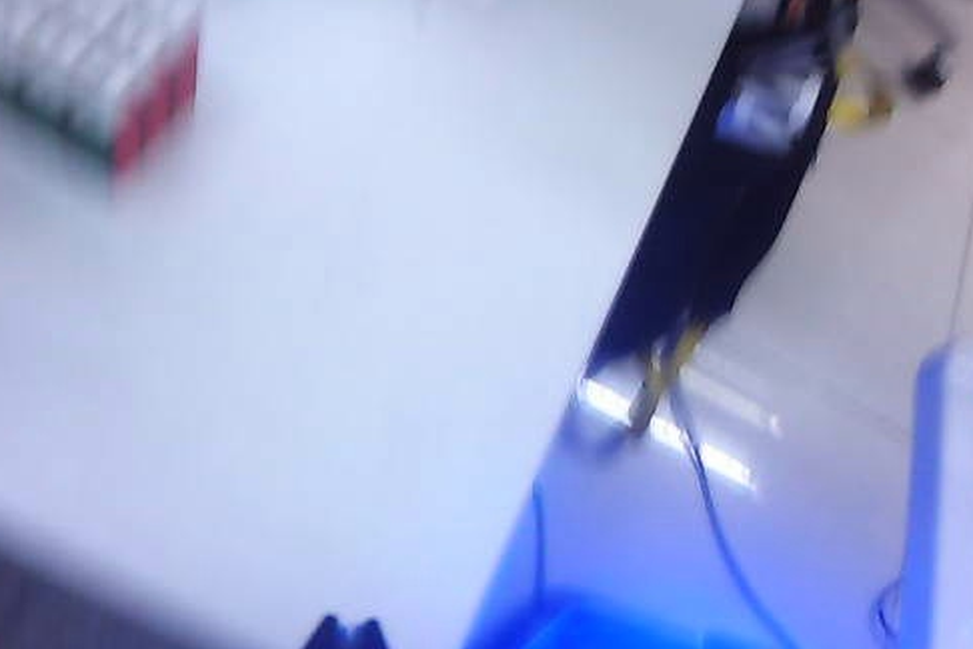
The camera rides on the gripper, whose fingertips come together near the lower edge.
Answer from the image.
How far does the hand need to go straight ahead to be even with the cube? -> 26.1 centimetres.
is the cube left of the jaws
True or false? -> True.
